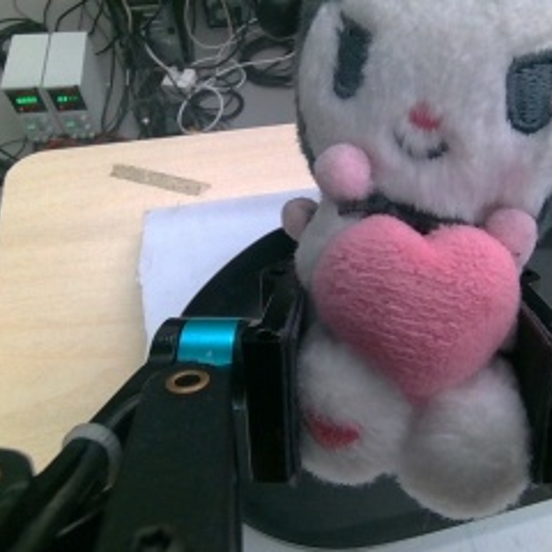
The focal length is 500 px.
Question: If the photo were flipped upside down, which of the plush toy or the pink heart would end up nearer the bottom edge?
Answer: The plush toy

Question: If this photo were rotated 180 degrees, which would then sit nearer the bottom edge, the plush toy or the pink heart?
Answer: The plush toy

